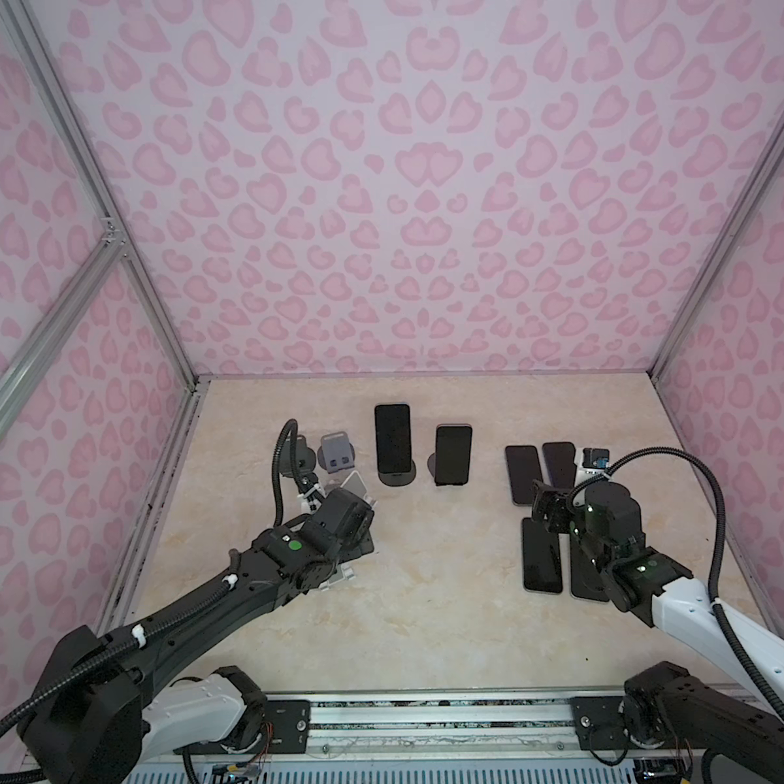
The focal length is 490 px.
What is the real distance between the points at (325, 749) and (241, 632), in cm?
23.4
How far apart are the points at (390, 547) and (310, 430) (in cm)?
34.2
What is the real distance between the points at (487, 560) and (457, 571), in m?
0.063
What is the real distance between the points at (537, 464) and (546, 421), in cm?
13.8
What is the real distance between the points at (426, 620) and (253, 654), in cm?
29.7
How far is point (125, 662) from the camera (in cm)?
42.3
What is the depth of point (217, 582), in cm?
51.8
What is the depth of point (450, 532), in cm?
96.7
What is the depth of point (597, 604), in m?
0.872
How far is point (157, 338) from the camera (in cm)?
111.7
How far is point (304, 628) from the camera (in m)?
0.846
